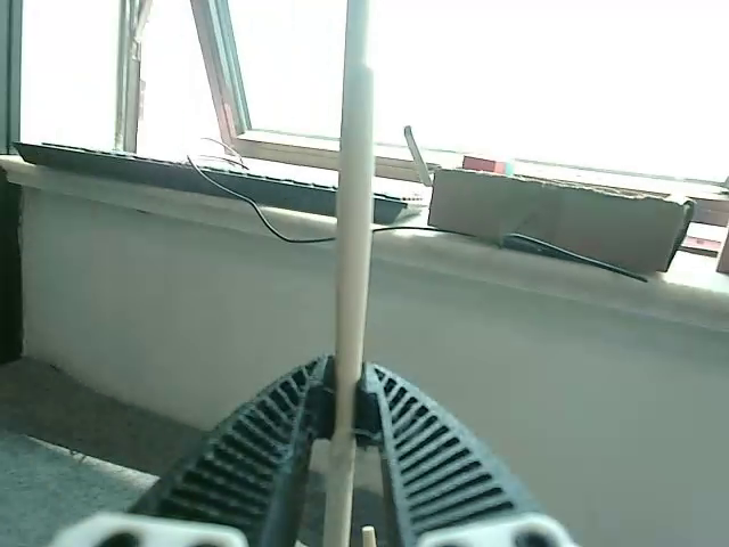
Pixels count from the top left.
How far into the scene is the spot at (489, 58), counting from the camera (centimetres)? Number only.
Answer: 71.2
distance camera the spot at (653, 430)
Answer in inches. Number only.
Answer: 15.9
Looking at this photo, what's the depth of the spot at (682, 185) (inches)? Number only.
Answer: 26.2
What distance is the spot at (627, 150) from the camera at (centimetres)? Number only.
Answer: 68.4
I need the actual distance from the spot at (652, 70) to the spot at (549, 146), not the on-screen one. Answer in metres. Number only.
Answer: 0.149
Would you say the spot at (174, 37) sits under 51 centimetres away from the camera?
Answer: No.
